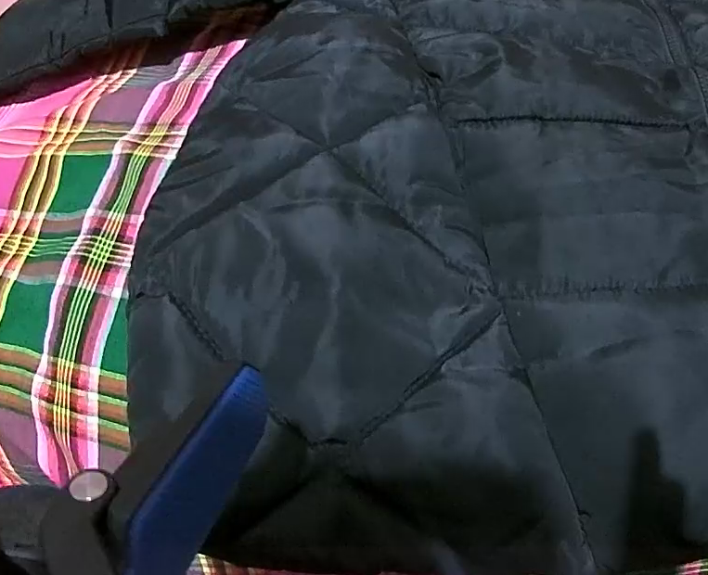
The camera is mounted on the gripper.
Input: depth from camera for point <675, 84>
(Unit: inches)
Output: Roughly 9.4 inches from the viewpoint.
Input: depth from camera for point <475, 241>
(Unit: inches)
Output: Roughly 8.4 inches from the viewpoint.
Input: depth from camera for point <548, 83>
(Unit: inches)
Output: Roughly 9.7 inches from the viewpoint.
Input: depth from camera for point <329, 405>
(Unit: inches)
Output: Roughly 7.2 inches from the viewpoint.
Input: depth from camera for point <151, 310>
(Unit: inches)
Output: Roughly 7.6 inches from the viewpoint.
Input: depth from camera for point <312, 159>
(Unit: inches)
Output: Roughly 8.9 inches from the viewpoint.
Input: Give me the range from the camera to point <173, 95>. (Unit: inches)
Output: Roughly 12.2 inches.
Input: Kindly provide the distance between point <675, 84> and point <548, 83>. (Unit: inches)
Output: 2.7 inches or so.
